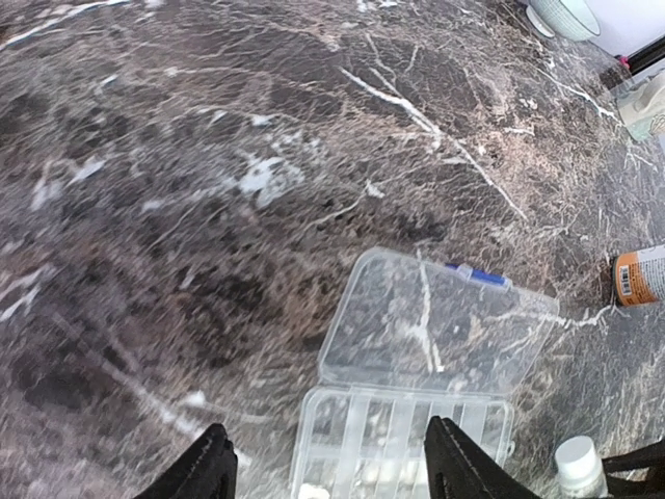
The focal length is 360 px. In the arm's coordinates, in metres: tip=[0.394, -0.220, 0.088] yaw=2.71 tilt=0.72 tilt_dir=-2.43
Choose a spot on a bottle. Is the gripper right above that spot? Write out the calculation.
Bottle: pixel (580, 477)
Spot straight below the gripper: (280, 398)
Gap right in the image ≈ 0.184 m
Gap up in the image ≈ -0.081 m
Image right, in the arm's axes = (cos(yaw), sin(yaw)) = (cos(2.71), sin(2.71)) = (-0.908, 0.418)
Image up, in the arm's axes = (-sin(yaw), cos(yaw)) = (-0.418, -0.908)
Move = gap right × image right + gap up × image up = 0.184 × (-0.908, 0.418) + (-0.081) × (-0.418, -0.908) = (-0.133, 0.150) m
Goal = tip + move = (0.394, -0.220) + (-0.133, 0.150) = (0.261, -0.070) m
Distance to move = √((-0.133)² + 0.150²) = 0.200 m
Lined up (within 0.02 m)? 0.200 ≥ 0.02, so no
